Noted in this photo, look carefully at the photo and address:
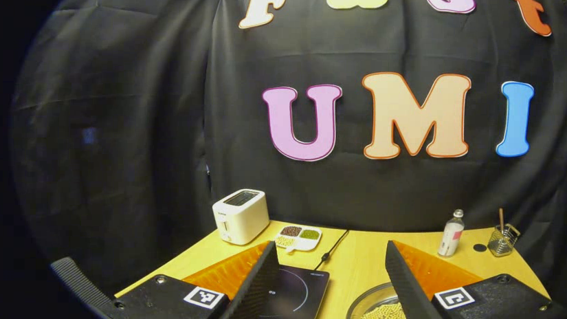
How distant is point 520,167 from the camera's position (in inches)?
16.39

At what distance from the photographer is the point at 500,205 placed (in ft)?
1.586

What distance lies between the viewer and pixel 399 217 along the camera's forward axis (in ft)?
2.243

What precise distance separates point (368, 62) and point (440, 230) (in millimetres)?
740

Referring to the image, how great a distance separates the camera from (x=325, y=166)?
29.85 inches

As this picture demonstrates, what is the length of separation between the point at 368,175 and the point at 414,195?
18.2cm

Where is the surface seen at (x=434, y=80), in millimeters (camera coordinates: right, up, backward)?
(439, 269, -500)

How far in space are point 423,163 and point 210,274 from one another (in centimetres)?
68.6

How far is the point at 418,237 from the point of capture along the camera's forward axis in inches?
25.37

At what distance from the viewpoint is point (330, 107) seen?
2.257ft

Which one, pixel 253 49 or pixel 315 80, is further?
pixel 253 49

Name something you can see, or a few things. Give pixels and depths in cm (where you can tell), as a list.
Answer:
- glass jar (502,240)
- small divided dish (299,235): 77.6 cm
- induction cooktop (289,309): 38.7 cm
- white toaster (240,216): 71.5 cm
- little bottle (451,233): 46.5 cm
- yellow bench (354,253): 64.4 cm

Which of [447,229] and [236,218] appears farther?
[236,218]

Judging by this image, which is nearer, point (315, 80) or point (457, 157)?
point (457, 157)

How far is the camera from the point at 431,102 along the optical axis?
51.9 cm

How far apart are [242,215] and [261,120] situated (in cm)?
40.6

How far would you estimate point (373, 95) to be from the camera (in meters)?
0.599

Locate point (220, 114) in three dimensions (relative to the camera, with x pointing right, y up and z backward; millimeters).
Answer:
(-285, 216, -924)
